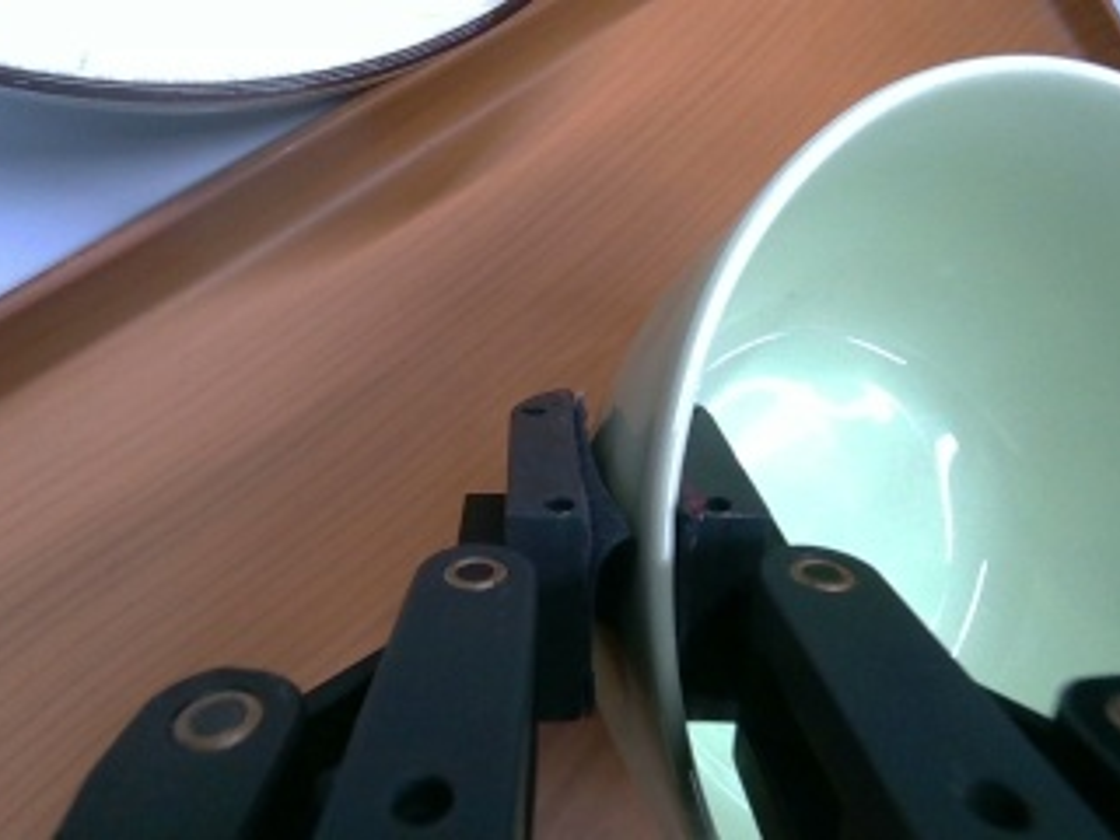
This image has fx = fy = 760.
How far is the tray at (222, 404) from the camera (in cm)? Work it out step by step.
Real span ≈ 6.4 cm
Opposite edges: (292, 138), (486, 487)
Span in the image = sqrt((486 - 292)^2 + (487 - 138)^2) = 399 px
Depth = focal length * real span / span in the image = 760 * 6.4 / 399 = 12.2 cm
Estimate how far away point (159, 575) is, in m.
0.109
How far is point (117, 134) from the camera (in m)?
0.119
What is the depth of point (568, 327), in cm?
14.3
